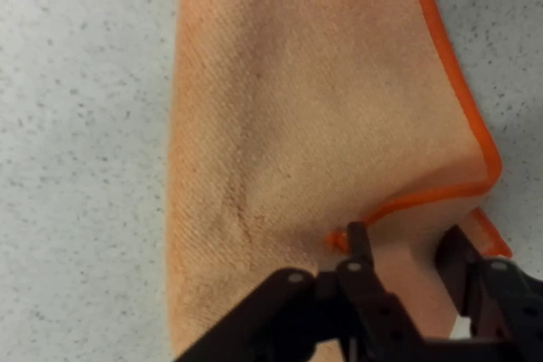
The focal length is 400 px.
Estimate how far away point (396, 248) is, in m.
0.196
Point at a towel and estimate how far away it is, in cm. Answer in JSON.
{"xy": [329, 136], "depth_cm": 16.5}
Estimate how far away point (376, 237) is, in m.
0.192
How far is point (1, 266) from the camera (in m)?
0.163
